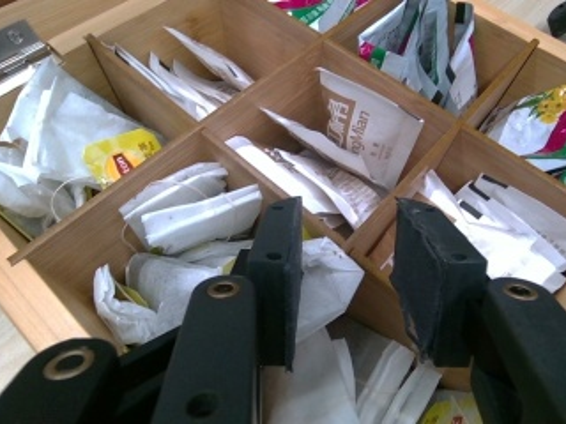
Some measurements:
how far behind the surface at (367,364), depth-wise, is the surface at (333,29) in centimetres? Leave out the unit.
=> 3.3
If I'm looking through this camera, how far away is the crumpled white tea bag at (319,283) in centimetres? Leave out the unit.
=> 8.5
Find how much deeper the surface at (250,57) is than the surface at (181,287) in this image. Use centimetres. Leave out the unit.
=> 7.5
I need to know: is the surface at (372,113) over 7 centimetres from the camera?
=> yes
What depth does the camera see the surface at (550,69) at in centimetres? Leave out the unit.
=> 16.5
